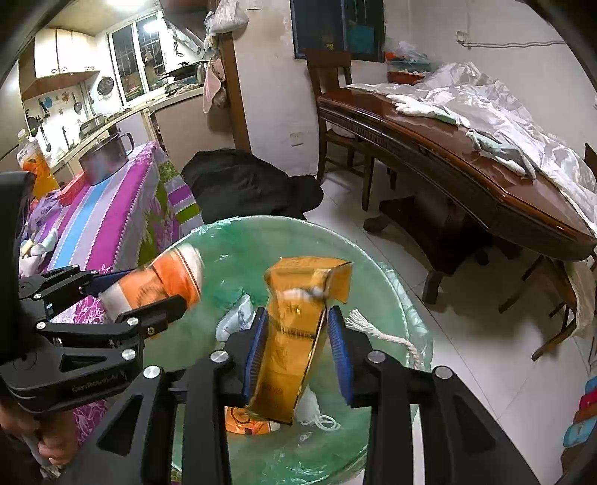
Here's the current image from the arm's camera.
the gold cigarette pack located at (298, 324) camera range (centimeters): 11.1
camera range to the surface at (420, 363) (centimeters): 12.7
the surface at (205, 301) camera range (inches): 10.7
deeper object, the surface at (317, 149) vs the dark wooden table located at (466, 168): surface at (317, 149)
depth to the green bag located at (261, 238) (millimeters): 243
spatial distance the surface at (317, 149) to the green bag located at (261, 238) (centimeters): 148.6
